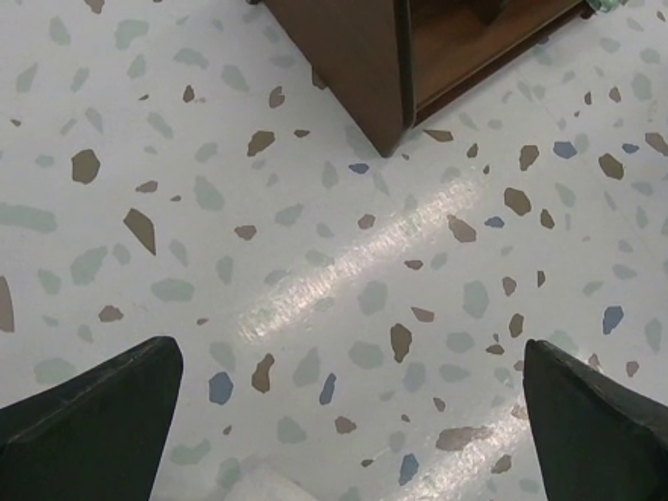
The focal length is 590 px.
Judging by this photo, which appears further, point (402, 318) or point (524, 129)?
point (524, 129)

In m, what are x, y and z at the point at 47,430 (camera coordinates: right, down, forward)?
(-0.043, 0.027, 0.091)

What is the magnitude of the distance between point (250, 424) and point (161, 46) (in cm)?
21.3

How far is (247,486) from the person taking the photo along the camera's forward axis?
27.2cm

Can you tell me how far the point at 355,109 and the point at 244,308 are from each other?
12.5 cm

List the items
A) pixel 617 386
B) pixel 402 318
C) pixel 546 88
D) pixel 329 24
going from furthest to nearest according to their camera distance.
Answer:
1. pixel 546 88
2. pixel 402 318
3. pixel 329 24
4. pixel 617 386

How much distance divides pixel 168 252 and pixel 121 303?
3.4 centimetres

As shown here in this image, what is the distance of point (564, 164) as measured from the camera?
35.5 cm

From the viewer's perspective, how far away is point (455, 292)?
326 millimetres

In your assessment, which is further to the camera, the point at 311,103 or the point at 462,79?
the point at 311,103

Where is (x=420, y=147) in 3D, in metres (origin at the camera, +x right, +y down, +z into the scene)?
(0.051, -0.060, 0.345)

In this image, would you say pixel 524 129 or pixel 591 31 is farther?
pixel 591 31

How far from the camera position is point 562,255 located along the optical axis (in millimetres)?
340

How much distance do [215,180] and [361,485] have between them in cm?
17.6

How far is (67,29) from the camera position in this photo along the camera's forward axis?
335 millimetres

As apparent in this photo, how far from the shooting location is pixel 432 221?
0.34 meters

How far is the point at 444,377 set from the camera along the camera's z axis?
0.31 meters

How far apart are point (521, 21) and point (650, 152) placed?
0.13 metres

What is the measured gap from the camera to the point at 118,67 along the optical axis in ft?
1.09

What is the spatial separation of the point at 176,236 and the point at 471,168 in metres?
0.17

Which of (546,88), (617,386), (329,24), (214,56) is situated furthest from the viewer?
(546,88)

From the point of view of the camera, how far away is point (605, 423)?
93 millimetres

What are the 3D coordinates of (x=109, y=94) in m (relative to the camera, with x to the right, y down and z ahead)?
(-0.121, -0.084, 0.329)
